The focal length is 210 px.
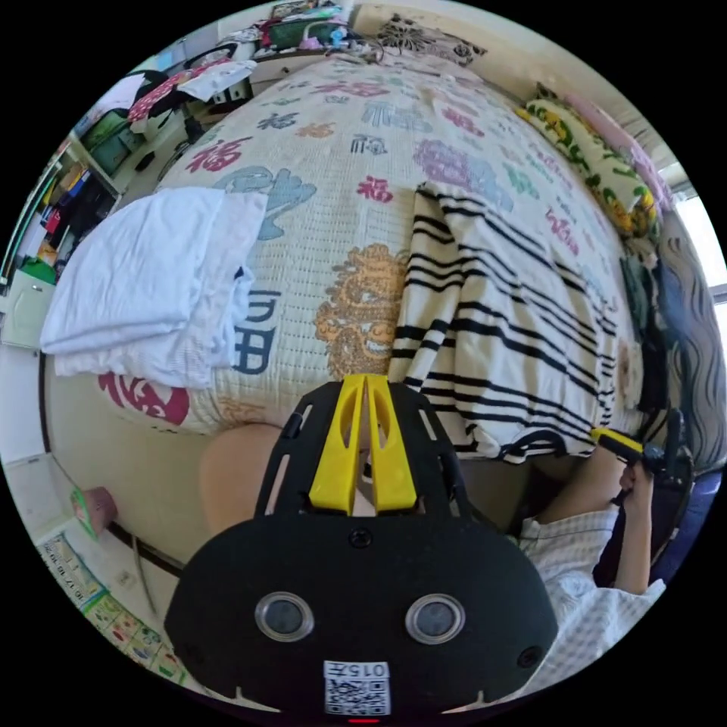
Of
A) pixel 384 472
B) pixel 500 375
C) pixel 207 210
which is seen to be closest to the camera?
pixel 384 472

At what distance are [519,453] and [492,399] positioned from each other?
0.115m

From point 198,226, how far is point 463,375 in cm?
27.9

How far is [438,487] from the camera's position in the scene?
2.47 inches

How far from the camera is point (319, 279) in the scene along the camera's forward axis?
192mm

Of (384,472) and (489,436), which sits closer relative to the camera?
(384,472)

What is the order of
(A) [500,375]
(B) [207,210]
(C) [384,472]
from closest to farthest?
(C) [384,472] → (B) [207,210] → (A) [500,375]

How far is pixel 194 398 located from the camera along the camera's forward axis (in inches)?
6.87

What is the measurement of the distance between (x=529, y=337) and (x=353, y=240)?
0.749ft

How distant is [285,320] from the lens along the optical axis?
0.183m

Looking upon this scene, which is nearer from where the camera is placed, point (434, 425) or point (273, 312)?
point (434, 425)

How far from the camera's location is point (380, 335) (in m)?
0.200

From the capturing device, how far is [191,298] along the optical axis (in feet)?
0.432

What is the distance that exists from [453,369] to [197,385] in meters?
0.247

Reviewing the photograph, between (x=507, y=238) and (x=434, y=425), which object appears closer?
(x=434, y=425)

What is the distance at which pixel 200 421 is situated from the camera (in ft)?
0.631

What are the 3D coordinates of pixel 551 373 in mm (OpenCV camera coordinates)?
(244, 4, 214)

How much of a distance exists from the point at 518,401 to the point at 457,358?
0.095 metres

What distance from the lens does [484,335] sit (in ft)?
0.605

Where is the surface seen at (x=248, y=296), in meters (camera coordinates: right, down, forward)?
(-0.112, -0.072, 0.179)

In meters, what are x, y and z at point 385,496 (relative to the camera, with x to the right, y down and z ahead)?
(0.007, 0.040, 0.061)

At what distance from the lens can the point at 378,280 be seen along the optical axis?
20.3 cm

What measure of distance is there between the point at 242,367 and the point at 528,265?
1.161ft
